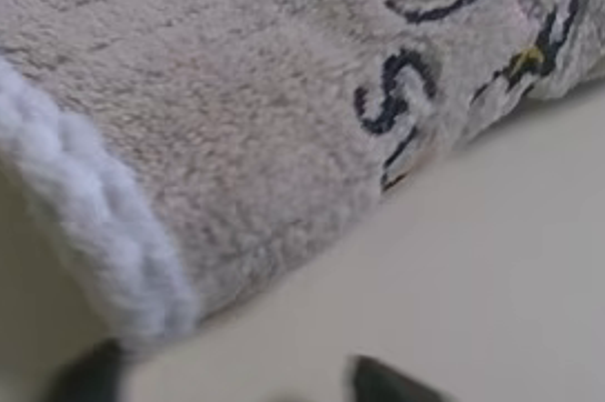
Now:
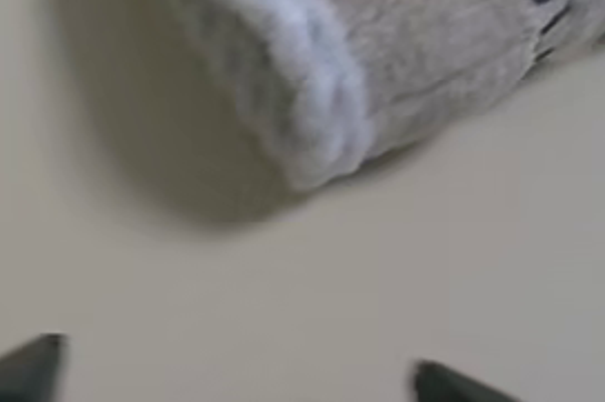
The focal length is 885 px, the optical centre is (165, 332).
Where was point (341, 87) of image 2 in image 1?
[152, 259]
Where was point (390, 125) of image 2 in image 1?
[220, 286]
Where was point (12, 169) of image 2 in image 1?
out of view
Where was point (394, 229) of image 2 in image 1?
[241, 391]
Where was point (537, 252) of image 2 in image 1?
out of view
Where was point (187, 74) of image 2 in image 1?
[4, 219]
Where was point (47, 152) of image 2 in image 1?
out of view
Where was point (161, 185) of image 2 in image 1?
out of view
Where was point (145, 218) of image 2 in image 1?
out of view
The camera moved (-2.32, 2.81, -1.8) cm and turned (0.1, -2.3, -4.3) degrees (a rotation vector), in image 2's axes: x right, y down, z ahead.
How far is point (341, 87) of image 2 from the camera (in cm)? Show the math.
Match in image 1: (152, 259)
Lens distortion: small
Corrected for the turn = (152, 259) rotated by (-0.1, 2.3, 4.3) degrees = (193, 261)
Disparity in y = 261 − 87 = 174 px
Pixels from centre = 261 − 332 = -71 px
Depth = (focal length × move down − pixels from centre × move ahead) / disparity = (885 × 2.81 − (-71) × (-1.8)) / 174 = (2486.85 − 127.8) / 174 = 2359.05 / 174 = 13.6 cm
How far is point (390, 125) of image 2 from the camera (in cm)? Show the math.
Match in image 1: (220, 286)
Lens distortion: small
Corrected for the turn = (220, 286) rotated by (-0.1, 2.3, 4.3) degrees = (259, 293)
Disparity in y = 293 − 125 = 168 px
Pixels from centre = 293 − 332 = -39 px
Depth = (focal length × move down − pixels from centre × move ahead) / disparity = (885 × 2.81 − (-39) × (-1.8)) / 168 = (2486.85 − 70.2) / 168 = 2416.65 / 168 = 14.4 cm
